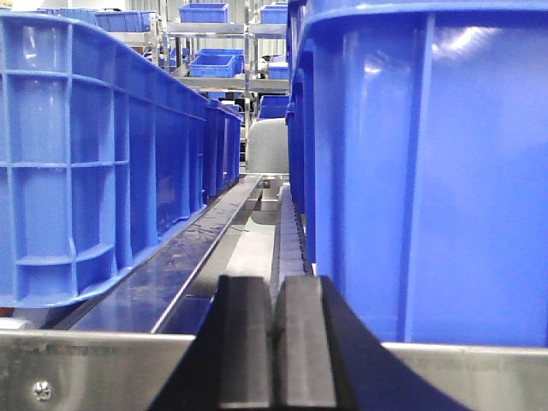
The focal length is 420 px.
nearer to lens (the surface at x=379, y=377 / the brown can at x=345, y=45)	no brown can visible
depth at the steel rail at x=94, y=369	20.8 centimetres
